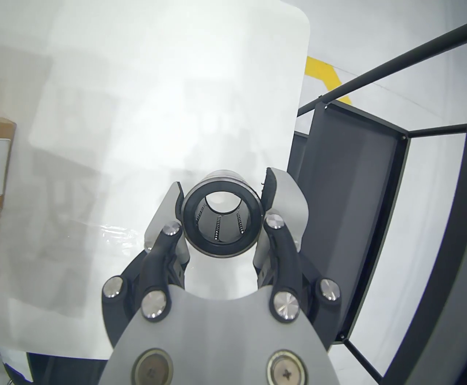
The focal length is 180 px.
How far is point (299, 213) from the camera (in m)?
0.087
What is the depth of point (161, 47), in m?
0.208
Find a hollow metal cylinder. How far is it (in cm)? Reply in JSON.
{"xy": [229, 217], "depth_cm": 14.2}
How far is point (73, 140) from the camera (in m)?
0.205
